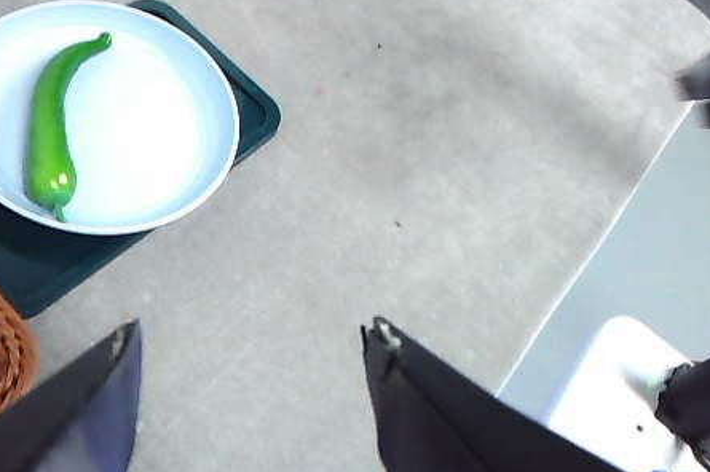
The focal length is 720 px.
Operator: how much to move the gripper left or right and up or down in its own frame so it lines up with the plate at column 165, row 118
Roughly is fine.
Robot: Left by 7 cm, down by 6 cm.
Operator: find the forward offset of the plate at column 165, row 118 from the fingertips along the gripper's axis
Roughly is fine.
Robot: ~42 cm.
